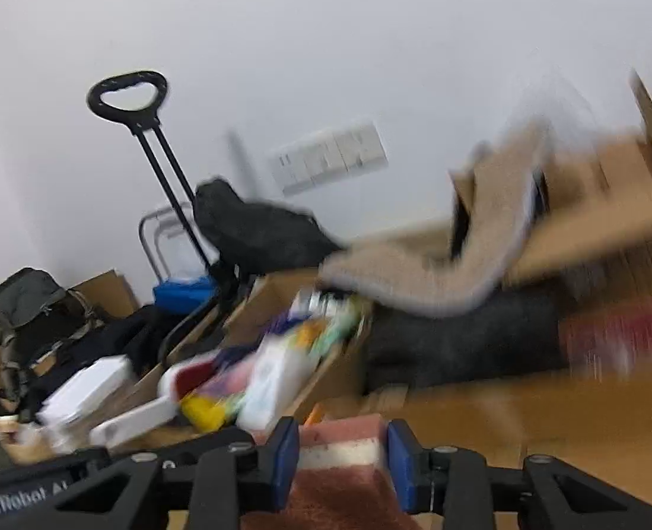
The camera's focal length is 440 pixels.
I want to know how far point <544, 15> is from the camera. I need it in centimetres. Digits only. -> 59.7
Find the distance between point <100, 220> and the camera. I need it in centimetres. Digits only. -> 129.4
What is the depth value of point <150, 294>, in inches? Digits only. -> 53.3
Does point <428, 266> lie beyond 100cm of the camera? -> No
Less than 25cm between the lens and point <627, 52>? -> No
